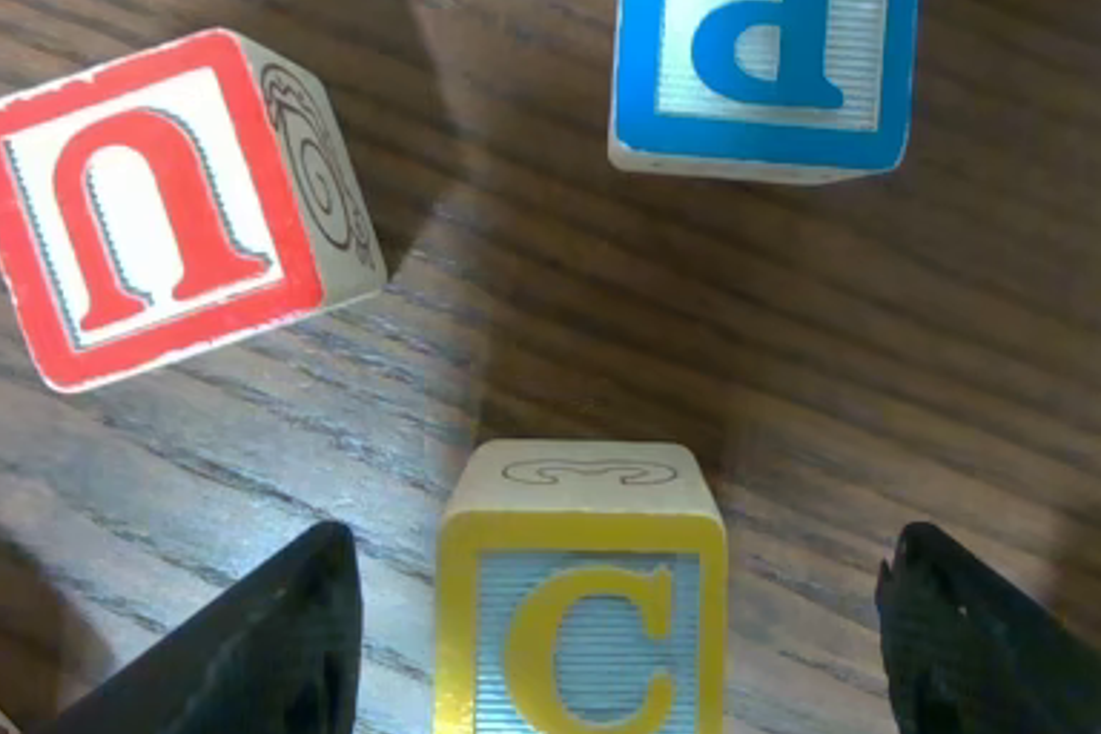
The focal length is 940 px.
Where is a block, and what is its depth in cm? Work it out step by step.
Pixel: (164, 190)
Opposite edges: (123, 61), (217, 341)
Apparent span = √((217 − 123)² + (341 − 61)²) = 295 px
Real span ≈ 2.9 cm
Distance from the camera = focal length × real span ÷ apparent span = 940 × 2.9 ÷ 295 = 9.2 cm
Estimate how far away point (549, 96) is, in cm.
12.3
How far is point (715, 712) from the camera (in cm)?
9.5
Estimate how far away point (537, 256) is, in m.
0.123
